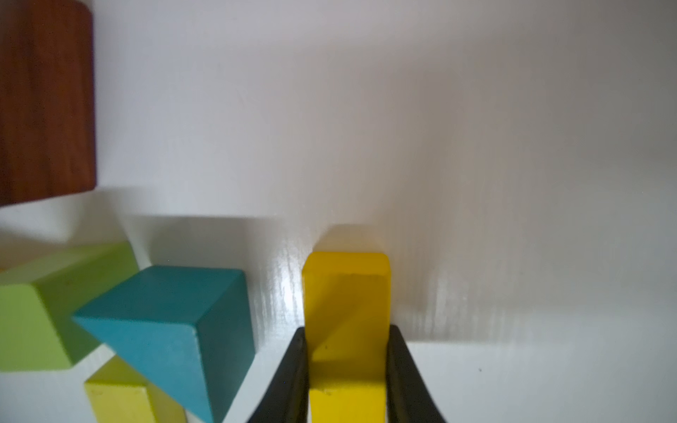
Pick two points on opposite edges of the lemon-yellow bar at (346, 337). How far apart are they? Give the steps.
Physical span ≈ 2.8 cm
Opposite edges: (306, 337), (388, 337)
Span in the image = 388 − 306 = 82 px
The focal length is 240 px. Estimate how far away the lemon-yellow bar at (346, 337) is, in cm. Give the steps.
Distance = focal length × physical span / span in the image = 240 × 2.8 / 82 = 8.2 cm
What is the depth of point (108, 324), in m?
0.074
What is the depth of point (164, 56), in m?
0.079
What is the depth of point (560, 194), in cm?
8.5
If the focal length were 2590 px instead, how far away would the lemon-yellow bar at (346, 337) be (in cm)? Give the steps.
Distance = focal length × physical span / span in the image = 2590 × 2.8 / 82 = 88.4 cm
